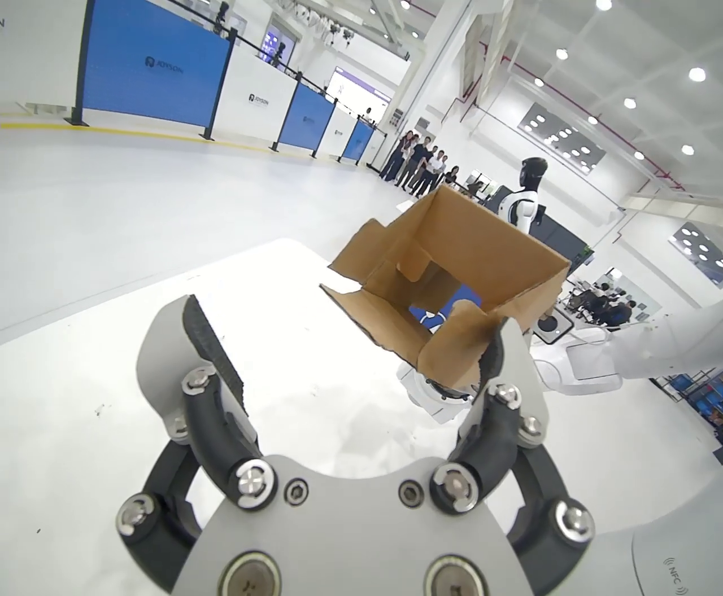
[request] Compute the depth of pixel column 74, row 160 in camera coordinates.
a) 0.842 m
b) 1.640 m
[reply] b
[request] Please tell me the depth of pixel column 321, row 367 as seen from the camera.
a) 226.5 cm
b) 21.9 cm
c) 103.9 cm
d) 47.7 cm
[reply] d
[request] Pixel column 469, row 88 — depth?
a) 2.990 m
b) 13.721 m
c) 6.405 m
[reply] c
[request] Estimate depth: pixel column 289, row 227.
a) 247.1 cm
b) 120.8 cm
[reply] a
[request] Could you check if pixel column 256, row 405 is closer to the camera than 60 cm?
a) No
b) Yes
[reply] b
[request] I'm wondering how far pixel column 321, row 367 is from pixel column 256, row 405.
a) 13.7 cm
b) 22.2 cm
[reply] a
